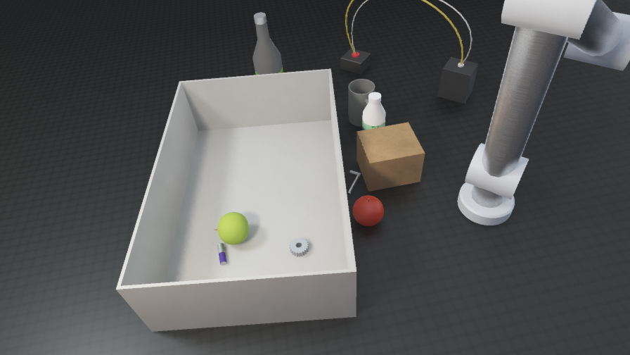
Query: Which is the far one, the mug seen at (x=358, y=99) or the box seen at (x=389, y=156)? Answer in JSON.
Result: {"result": "mug"}
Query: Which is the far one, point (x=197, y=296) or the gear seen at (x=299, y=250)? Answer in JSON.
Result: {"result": "gear seen at (x=299, y=250)"}
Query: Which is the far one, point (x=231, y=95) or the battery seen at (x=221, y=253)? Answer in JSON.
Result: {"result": "point (x=231, y=95)"}
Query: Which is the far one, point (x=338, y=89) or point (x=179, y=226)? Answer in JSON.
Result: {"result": "point (x=338, y=89)"}
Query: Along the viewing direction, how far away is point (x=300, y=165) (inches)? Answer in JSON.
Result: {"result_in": 43.3}
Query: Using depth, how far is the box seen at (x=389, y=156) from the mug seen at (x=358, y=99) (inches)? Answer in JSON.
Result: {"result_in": 9.3}
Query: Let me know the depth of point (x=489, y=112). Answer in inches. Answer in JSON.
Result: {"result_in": 47.2}
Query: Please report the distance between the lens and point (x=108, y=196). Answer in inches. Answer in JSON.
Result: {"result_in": 42.3}
